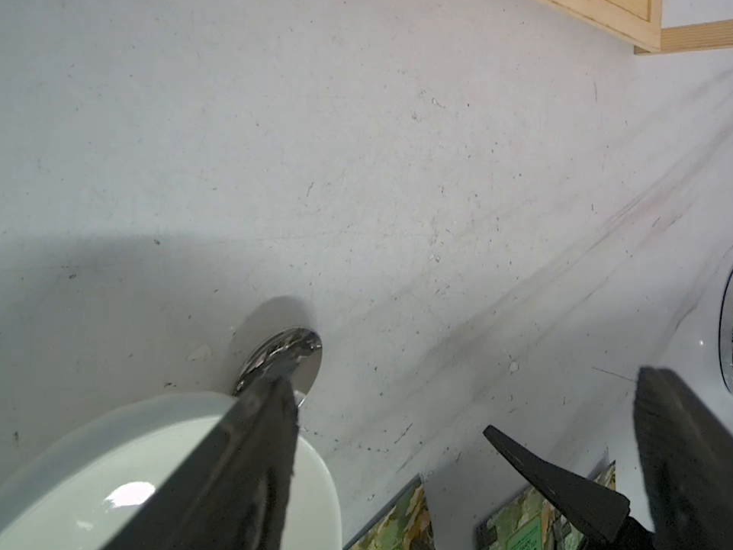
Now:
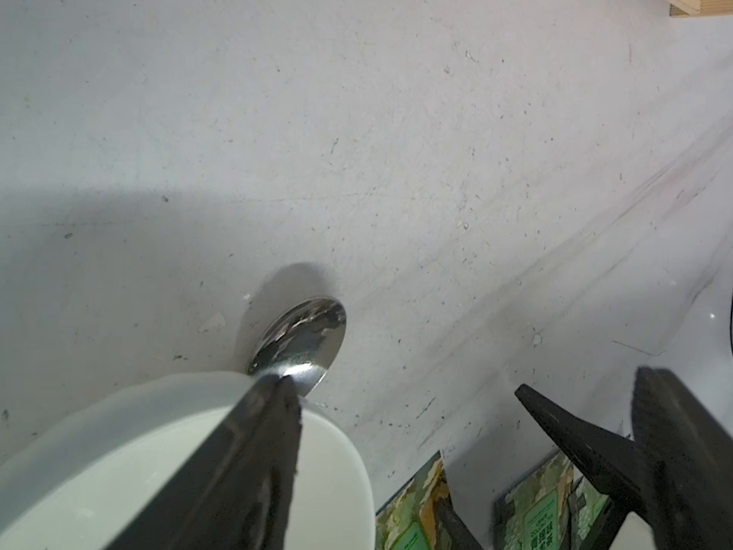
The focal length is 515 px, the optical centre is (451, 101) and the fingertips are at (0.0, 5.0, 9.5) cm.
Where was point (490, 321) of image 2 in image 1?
[465, 349]
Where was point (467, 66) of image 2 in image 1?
[434, 112]
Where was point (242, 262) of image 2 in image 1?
[226, 297]
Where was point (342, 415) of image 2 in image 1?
[322, 439]
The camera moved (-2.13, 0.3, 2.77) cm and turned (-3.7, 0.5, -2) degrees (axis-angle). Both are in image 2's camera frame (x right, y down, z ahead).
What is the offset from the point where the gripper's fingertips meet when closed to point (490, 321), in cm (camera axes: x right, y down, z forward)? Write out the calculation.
Match in image 1: (465, 349)
Lens distortion: small
Corrected for the turn = (465, 349) rotated by (3.7, -0.5, 2) degrees = (452, 309)
Parallax in x = 452 - 490 = -38 px
Pixels from centre = 452 - 451 = 1 px
Depth = (focal length × move right - pixels from centre × move ahead) / parallax = (515 × (-2.13) - 1 × 2.77) / (-38) = (-1096.95 - 2.77) / (-38) = -1099.72 / (-38) = 28.9 cm
Right of the camera ≈ 2.2 cm
Down from the camera ≈ 11.6 cm
Offset = (right, down, depth) - fingertips = (2.2, 11.6, 28.9) - (0.0, 5.0, 9.5) = (2.2, 6.6, 19.4) cm
Would closing now pinch that exact spot? no
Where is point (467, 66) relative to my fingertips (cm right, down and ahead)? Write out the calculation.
Match in image 1: (434, 112)
Lens distortion: small
Corrected for the turn = (434, 112) rotated by (3.7, -0.5, 2) degrees = (430, 78)
Parallax in x = 430 - 467 = -37 px
Pixels from centre = 430 - 451 = -21 px
Depth = (focal length × move right - pixels from centre × move ahead) / parallax = (515 × (-2.13) - (-21) × 2.77) / (-37) = (-1096.95 - (-58.17)) / (-37) = -1038.78 / (-37) = 28.1 cm
Right of the camera = (x - centre x) × depth / focal length = (467 - 451) × 28.1 / 515 = 0.9 cm
Down from the camera = (y - centre y) × depth / focal length = (66 - 101) × 28.1 / 515 = -1.9 cm
Offset = (right, down, depth) - fingertips = (0.9, -1.9, 28.1) - (0.0, 5.0, 9.5) = (0.9, -6.9, 18.6) cm
Would closing now pinch that exact spot? no
